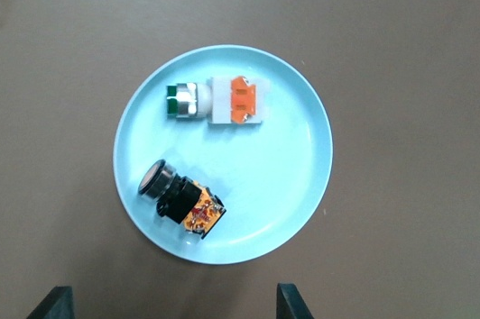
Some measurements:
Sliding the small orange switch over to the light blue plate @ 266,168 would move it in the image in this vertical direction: down.
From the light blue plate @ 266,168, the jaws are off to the left as seen in the photo.
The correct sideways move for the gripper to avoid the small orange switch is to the left.
